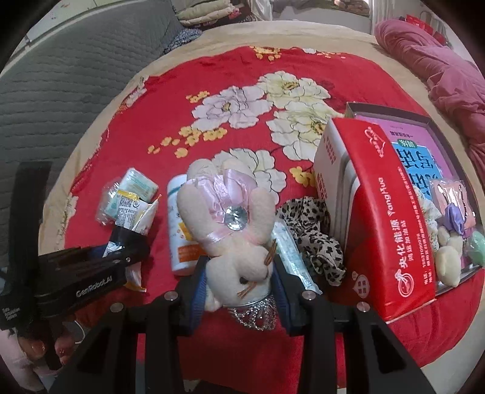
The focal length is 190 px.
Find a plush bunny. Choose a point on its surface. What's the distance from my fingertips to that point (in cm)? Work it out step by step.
Where the fingertips would meet: at (242, 262), depth ~ 12.9 cm
Plush bunny: at (239, 267), depth ~ 9.4 cm
Ahead = object depth - fingertip depth = 9.4 - 12.9 = -3.5 cm
Right of the fingertips ~ -0.2 cm
Down from the fingertips ~ -0.7 cm
Total distance = sqrt(ahead**2 + right**2 + down**2) = sqrt((-3.5)**2 + (-0.2)**2 + (-0.7)**2) = 3.6 cm
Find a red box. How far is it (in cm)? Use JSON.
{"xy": [378, 223], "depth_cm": 10.0}
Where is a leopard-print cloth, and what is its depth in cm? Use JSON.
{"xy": [305, 216], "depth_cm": 17.6}
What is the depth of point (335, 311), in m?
0.068
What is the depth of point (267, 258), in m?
0.099
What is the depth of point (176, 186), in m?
0.200
